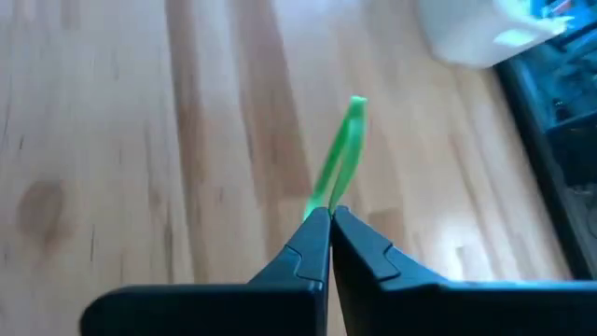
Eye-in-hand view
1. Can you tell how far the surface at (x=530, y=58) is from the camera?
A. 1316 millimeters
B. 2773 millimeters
B
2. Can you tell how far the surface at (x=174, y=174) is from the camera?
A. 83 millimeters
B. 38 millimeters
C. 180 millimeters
C
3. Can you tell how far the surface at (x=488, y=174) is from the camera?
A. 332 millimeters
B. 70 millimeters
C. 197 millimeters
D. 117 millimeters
A
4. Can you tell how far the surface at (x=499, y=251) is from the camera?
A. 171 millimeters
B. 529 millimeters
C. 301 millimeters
C
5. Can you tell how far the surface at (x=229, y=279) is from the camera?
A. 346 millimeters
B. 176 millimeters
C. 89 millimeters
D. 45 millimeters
B
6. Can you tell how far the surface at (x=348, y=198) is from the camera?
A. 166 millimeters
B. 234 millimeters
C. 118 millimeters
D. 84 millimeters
B
